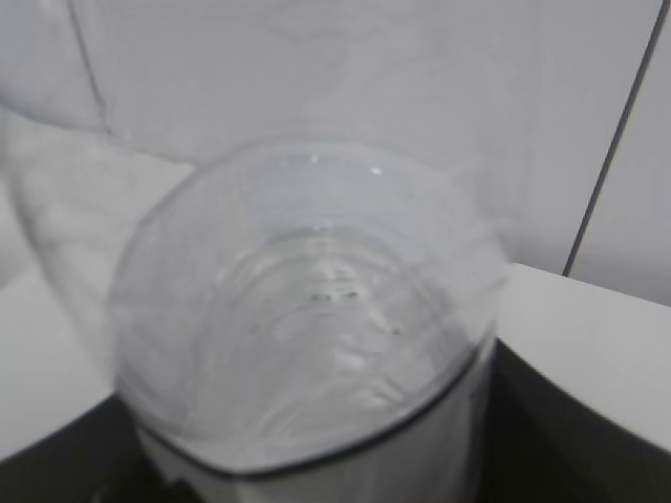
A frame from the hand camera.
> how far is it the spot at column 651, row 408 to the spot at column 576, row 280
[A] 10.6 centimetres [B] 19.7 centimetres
[A]
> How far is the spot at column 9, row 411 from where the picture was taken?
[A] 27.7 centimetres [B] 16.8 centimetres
[A]
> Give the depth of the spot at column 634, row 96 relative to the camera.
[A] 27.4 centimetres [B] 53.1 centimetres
[A]
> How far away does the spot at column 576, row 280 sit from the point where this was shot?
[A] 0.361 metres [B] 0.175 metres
[A]
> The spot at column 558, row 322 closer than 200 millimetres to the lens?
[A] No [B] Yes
[A]
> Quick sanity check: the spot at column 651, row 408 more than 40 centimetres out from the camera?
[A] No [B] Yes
[A]
